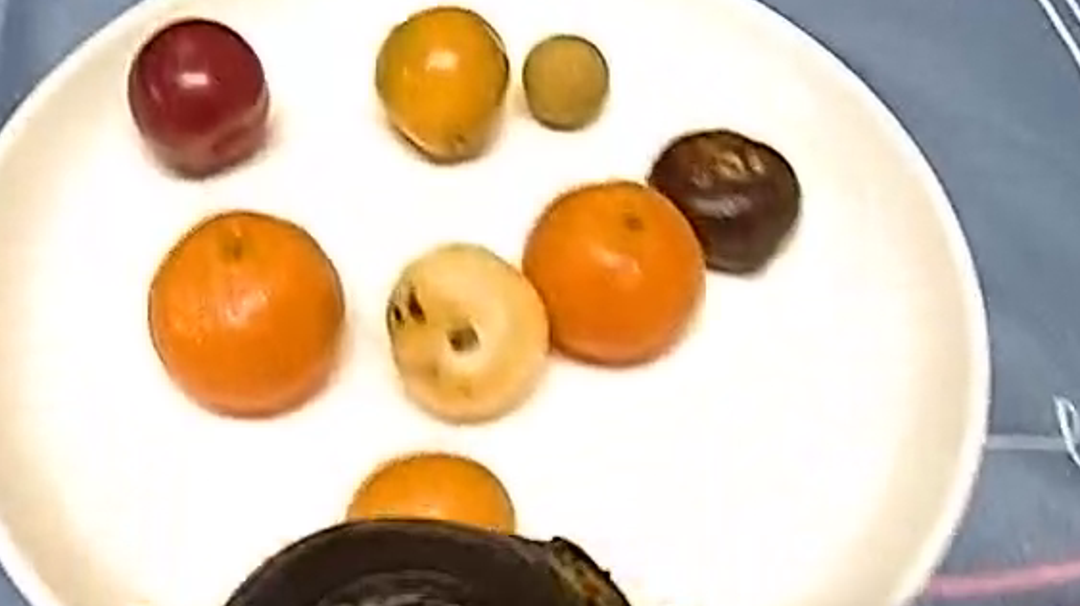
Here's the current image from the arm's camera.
[request] Claim one: the red fruit at 202,96 sits left of the dark brown round fruit at 745,200. Claim two: the red fruit at 202,96 sits right of the dark brown round fruit at 745,200. Which claim is false, the second claim or the first claim?
[reply] The second claim.
[request] If the image's left-right axis were reversed, which side of the red fruit at 202,96 would the dark brown round fruit at 745,200 be on: left or right?
[reply] Left.
[request] Were the photo reflected across its horizontal midline, where would the white plate at 777,478 end up, right or left?
[reply] Right.
